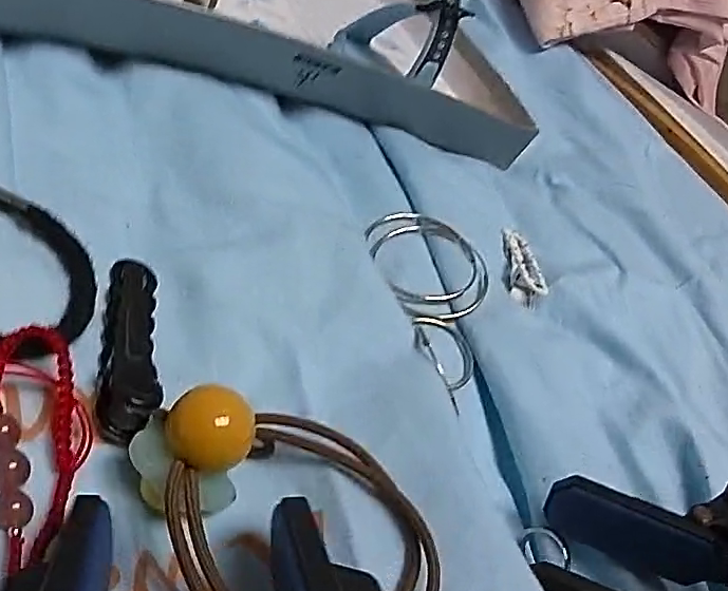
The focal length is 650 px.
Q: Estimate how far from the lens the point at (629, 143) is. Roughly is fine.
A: 44 cm.
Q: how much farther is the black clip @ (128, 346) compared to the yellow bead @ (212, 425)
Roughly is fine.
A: 2 cm.
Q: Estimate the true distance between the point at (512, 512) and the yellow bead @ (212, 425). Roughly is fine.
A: 10 cm.
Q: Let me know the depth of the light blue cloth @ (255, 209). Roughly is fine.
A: 21 cm.
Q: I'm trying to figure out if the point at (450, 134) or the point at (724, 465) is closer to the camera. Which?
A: The point at (724, 465).
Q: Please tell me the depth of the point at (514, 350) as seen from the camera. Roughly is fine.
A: 23 cm.
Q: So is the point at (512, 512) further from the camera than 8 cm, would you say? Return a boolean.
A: True
